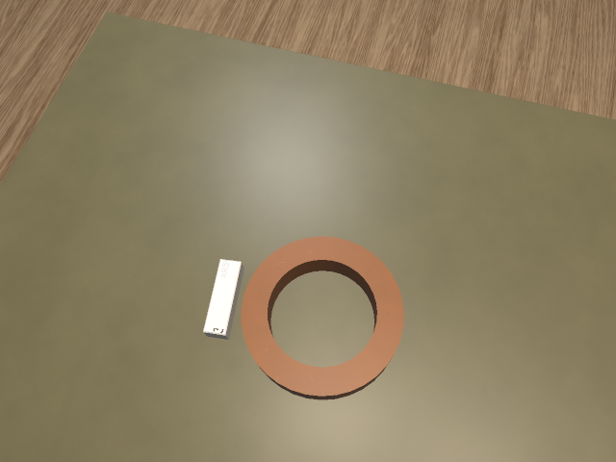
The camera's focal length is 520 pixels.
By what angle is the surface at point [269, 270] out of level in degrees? 0°
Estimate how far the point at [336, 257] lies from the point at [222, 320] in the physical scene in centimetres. 9.3 cm
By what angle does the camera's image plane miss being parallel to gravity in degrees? 66°
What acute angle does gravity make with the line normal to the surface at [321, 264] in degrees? 89°
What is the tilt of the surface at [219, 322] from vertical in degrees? 90°
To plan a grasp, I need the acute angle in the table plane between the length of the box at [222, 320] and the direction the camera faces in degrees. 14°
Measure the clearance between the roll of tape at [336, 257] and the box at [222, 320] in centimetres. 0.9 cm
